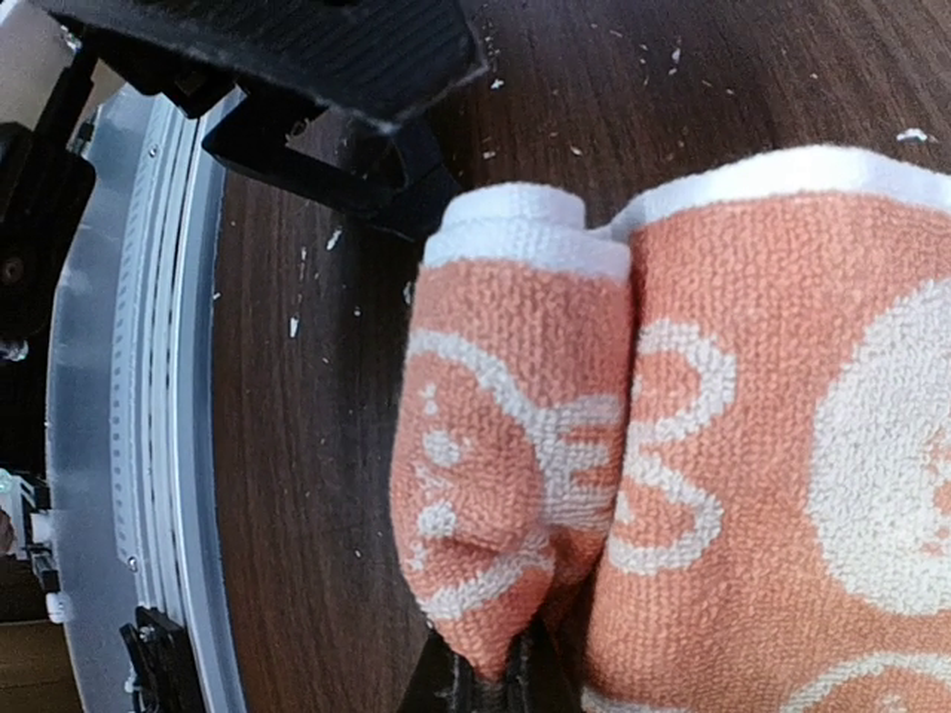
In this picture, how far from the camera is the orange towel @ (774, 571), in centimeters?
6.0 centimetres

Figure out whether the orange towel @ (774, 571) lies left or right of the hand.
Right

